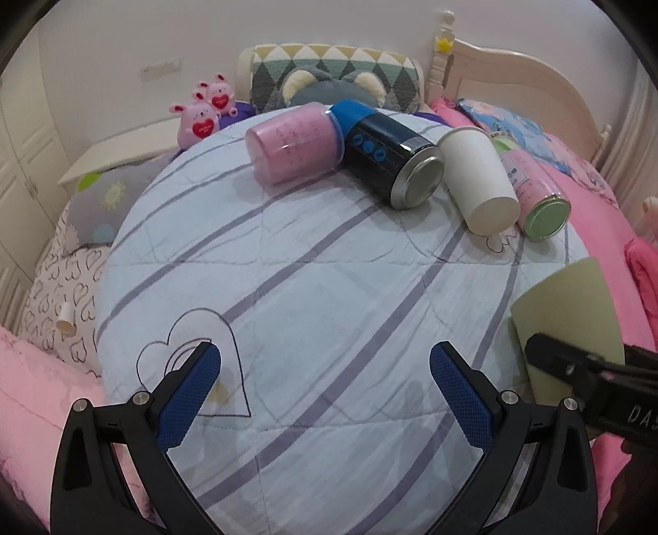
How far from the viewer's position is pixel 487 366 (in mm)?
124

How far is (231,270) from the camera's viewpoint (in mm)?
153

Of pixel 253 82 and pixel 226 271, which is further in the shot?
pixel 253 82

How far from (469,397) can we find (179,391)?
0.333 feet

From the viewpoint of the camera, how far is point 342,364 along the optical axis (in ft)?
0.405

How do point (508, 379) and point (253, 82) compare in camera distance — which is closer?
point (508, 379)

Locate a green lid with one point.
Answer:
(547, 220)

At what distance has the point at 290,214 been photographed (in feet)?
0.620

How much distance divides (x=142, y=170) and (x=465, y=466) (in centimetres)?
107.2

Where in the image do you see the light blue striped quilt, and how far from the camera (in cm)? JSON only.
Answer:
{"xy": [329, 288], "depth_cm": 15.1}

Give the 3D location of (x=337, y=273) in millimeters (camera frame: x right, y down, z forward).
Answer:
(8, 2, 159)

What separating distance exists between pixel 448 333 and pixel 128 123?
1632 millimetres

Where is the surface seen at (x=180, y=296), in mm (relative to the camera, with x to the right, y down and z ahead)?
(-89, 16, 139)

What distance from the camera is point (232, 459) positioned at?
9.0cm

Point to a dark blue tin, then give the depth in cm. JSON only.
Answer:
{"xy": [391, 157], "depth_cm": 17.0}

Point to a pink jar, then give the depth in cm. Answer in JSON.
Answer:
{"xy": [292, 142], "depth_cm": 18.2}

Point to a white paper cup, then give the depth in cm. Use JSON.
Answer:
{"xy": [479, 181], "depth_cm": 16.7}

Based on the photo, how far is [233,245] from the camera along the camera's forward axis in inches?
6.52

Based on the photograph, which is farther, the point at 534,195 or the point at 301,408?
the point at 534,195

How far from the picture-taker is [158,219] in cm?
17.8

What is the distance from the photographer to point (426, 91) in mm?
906

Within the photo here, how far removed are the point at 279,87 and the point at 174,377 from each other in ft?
3.186
